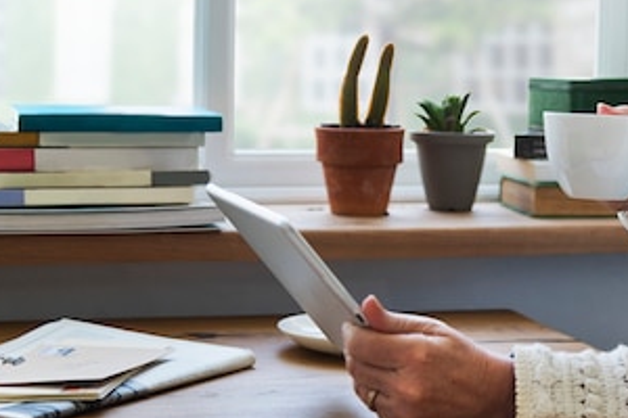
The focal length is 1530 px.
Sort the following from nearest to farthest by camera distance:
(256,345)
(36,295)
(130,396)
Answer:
(130,396)
(256,345)
(36,295)

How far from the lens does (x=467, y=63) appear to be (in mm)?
2355

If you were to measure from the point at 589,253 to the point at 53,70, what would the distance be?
0.81m

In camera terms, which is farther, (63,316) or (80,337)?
(63,316)

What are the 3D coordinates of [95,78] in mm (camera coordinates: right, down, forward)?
(-315, -189, 2232)

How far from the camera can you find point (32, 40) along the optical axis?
2.21 metres

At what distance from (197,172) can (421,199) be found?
447 mm

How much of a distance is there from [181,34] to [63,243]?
0.45 meters

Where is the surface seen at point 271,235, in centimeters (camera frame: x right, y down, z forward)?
(-4, 2, 146)

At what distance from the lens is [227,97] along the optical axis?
2252mm

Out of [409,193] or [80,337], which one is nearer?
[80,337]

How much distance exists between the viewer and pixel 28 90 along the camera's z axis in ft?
7.28

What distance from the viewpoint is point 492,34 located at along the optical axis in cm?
236

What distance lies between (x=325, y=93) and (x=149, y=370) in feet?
2.76

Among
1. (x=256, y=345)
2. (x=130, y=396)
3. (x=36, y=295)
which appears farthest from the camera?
(x=36, y=295)

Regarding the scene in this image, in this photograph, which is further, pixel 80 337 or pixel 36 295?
pixel 36 295

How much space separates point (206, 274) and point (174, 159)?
0.22m

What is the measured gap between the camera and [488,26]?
236 centimetres

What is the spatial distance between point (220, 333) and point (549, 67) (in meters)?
0.83

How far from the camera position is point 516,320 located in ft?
6.49

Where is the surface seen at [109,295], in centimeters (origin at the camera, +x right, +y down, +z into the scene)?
(-28, 12, 211)

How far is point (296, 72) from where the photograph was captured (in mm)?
2300

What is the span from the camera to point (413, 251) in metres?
2.03
